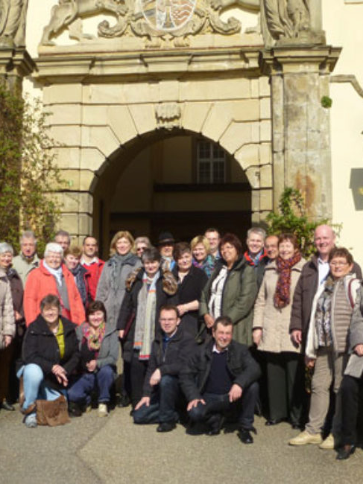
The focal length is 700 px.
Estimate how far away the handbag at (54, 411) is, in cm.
632.0
